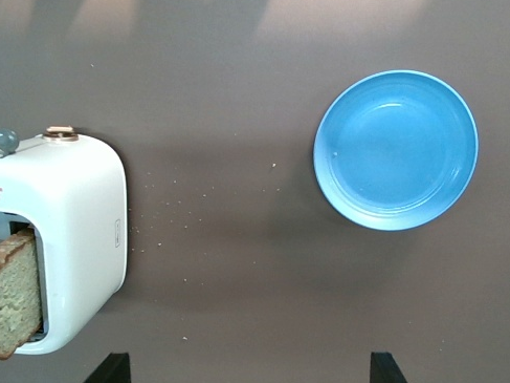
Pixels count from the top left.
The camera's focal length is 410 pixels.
### How big is the gap between the gripper tips and the blue plate at [396, 145] in mm? Number only.
407

### to point at the toaster at [59, 184] how must the gripper move in left right and up down
[mm]
left by 208, up by 64

### Work out how far left or right the bread slice at [0, 301] is from the claw. [mm]
left by 247

